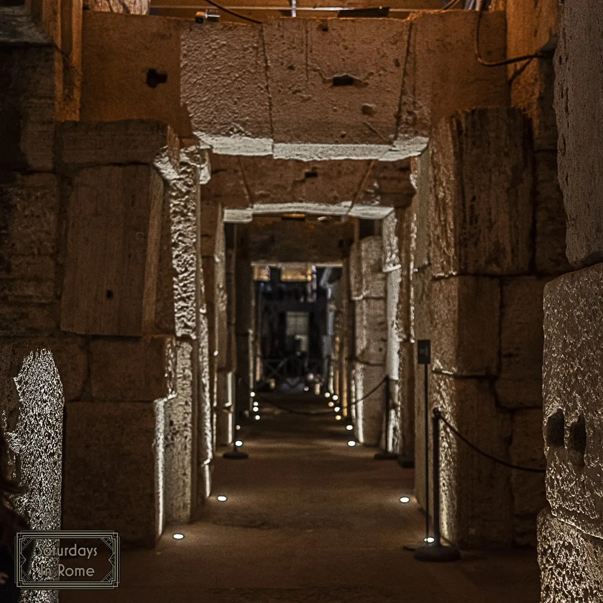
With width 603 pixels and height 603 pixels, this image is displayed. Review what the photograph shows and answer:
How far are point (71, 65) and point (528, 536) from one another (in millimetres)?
4347

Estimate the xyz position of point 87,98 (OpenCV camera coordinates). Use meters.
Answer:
(-1.50, -1.43, 5.70)

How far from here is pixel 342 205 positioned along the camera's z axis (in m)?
8.99

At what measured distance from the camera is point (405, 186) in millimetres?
8977

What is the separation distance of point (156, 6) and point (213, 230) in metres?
2.20

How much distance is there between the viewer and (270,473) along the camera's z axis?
8.48 m

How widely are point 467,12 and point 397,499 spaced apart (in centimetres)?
400

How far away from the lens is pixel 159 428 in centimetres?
538

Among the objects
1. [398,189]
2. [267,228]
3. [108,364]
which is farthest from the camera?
[267,228]

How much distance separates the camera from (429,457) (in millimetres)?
5980

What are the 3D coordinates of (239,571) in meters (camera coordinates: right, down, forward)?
(-0.36, 1.60, 4.81)

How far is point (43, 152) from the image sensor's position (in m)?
5.22

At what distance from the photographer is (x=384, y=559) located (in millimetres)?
5082

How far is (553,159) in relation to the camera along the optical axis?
5.33 metres

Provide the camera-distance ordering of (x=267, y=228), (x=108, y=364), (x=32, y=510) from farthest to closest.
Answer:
(x=267, y=228)
(x=108, y=364)
(x=32, y=510)

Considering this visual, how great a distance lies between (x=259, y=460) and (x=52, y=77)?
5.37m

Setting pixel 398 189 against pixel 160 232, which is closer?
pixel 160 232

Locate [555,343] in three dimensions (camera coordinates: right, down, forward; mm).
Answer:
(835, 138, 2668)

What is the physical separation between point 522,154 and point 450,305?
110 cm

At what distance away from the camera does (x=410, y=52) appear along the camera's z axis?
18.6 feet

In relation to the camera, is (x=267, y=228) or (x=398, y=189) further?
(x=267, y=228)

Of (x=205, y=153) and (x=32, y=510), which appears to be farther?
(x=205, y=153)

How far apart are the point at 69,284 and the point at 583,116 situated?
3522 mm
